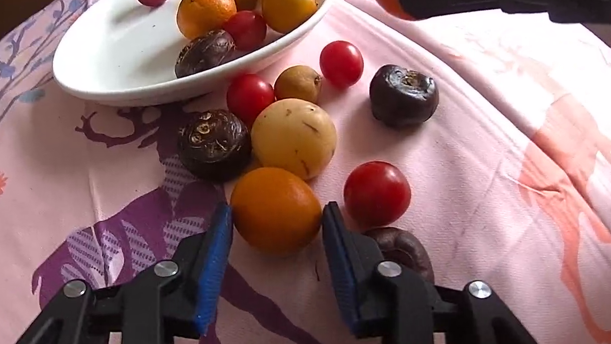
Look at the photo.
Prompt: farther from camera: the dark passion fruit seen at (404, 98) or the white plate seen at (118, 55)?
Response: From the camera's viewpoint, the farther of the dark passion fruit seen at (404, 98) and the white plate seen at (118, 55) is the white plate.

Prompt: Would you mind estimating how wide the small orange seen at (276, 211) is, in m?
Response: The real width of the small orange seen at (276, 211) is roughly 0.039 meters.

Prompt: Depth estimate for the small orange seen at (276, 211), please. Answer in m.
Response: Along the camera's viewing axis, the small orange seen at (276, 211) is 0.115 meters out.

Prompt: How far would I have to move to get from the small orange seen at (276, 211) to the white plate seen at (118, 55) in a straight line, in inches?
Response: distance from the small orange seen at (276, 211) to the white plate seen at (118, 55) is roughly 8.8 inches

